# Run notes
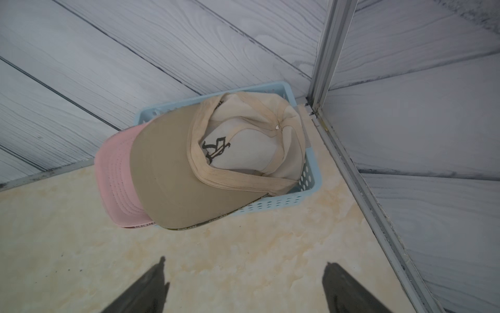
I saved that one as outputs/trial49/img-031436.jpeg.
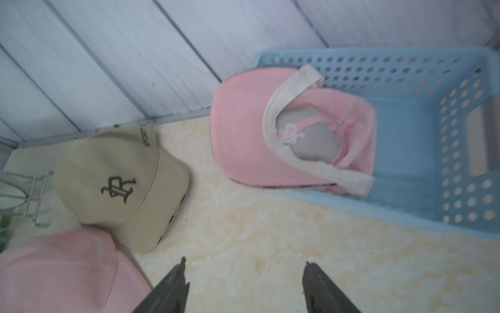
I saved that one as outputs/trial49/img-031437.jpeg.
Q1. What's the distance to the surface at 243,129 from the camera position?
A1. about 22.8 cm

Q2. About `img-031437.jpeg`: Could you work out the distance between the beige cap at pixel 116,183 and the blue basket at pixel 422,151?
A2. about 45.7 cm

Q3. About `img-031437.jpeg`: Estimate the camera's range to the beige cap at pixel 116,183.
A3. about 27.7 cm

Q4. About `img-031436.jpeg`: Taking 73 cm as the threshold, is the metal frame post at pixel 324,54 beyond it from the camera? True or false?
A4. false

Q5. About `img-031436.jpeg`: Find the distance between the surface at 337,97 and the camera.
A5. about 37.7 cm

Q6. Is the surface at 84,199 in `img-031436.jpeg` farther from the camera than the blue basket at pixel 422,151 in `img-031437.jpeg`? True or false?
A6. true

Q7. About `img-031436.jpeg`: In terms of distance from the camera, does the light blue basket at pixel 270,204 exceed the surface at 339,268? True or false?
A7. true

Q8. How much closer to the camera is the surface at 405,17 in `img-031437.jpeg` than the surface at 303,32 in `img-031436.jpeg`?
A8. 7.2 cm

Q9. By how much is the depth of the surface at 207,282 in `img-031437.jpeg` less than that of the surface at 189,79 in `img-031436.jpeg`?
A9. 6.0 cm

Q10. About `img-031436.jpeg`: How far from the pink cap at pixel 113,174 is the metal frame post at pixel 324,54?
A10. about 40.7 cm

